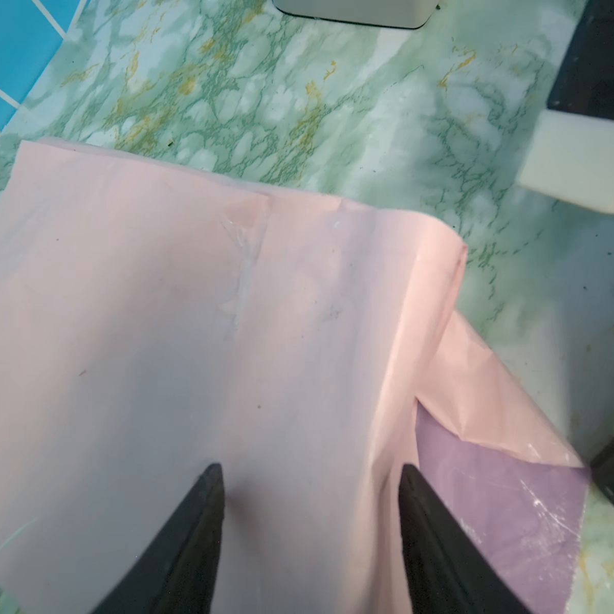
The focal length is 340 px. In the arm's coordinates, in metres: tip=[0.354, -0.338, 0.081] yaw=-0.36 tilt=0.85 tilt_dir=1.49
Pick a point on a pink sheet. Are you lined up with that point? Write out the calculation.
Pink sheet: at (174, 318)
Going straight down, the gripper lands at: (307, 483)
Offset right in the picture ≈ -0.042 m
Offset up in the picture ≈ 0.044 m
Picture right, in the arm's axes = (cos(yaw), sin(yaw)) = (cos(-0.36), sin(-0.36)) = (0.936, -0.352)
Picture up, in the arm's axes = (-sin(yaw), cos(yaw)) = (0.352, 0.936)
Move = offset right * picture right + offset up * picture up = -0.042 * (0.936, -0.352) + 0.044 * (0.352, 0.936) = (-0.024, 0.056) m
Goal = tip + move = (0.354, -0.338) + (-0.024, 0.056) = (0.330, -0.282) m
Length of the move = sqrt((-0.024)^2 + 0.056^2) = 0.061 m
Lined up (within 0.02 m)? 0.061 >= 0.02, so no
